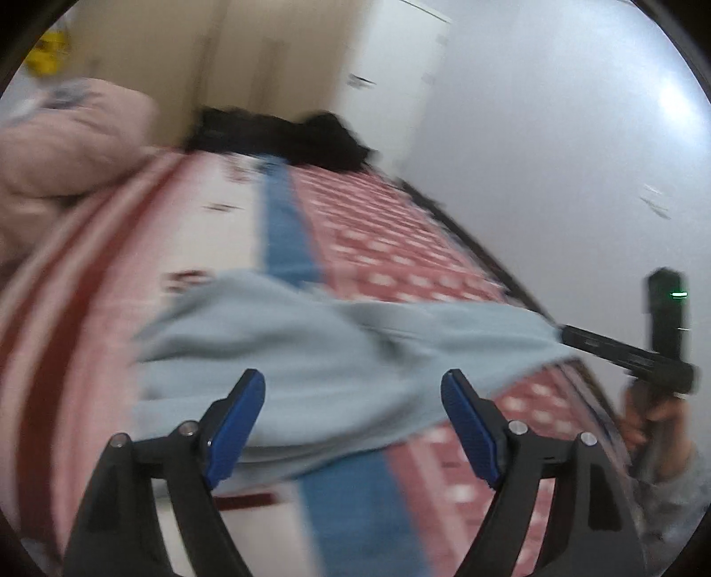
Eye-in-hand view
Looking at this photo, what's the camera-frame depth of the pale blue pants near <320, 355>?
22.8 cm
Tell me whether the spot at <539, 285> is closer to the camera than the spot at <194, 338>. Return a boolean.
False
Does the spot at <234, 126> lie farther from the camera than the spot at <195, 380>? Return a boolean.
True
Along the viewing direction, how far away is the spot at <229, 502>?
13.3 cm
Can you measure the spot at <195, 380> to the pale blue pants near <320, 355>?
11.1 cm
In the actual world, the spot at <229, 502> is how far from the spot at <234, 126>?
97.3 cm
